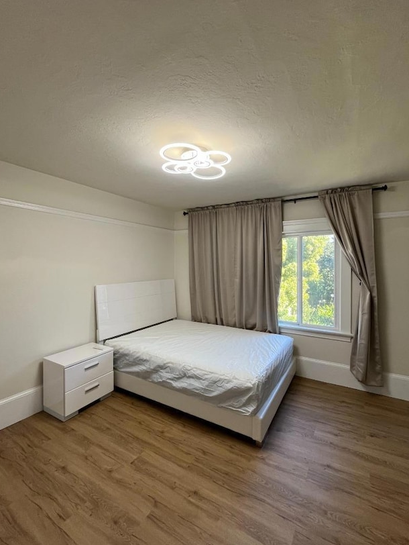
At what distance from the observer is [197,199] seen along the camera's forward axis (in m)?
3.52

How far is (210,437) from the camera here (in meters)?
2.10

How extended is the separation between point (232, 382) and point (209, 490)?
2.37ft

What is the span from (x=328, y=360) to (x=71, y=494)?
2.98 metres

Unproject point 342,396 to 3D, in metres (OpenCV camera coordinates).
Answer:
(1.62, 1.46, 2.80)

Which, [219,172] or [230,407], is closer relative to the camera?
[230,407]

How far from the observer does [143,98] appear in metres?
1.41

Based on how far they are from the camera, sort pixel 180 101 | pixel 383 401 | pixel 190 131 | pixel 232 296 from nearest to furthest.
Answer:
pixel 180 101 → pixel 190 131 → pixel 383 401 → pixel 232 296

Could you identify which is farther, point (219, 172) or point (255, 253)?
point (255, 253)

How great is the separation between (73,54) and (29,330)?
2361 millimetres

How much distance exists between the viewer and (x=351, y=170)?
246 cm

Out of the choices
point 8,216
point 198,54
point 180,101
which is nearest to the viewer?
point 198,54

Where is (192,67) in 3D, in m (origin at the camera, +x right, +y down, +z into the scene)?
(-0.06, -1.01, 1.19)

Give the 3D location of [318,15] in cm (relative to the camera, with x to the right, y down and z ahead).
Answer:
(44, -100, 95)

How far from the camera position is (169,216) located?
4271 mm

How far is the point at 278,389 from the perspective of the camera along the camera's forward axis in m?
2.45

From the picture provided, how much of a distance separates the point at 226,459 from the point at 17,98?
282 cm

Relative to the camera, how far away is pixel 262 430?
1.99m

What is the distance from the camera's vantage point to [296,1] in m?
0.90

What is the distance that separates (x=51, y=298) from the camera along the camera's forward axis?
8.55ft

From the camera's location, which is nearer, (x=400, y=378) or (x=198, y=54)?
(x=198, y=54)

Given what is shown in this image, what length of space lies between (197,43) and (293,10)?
40 cm

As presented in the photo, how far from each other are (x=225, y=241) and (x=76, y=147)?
7.54ft
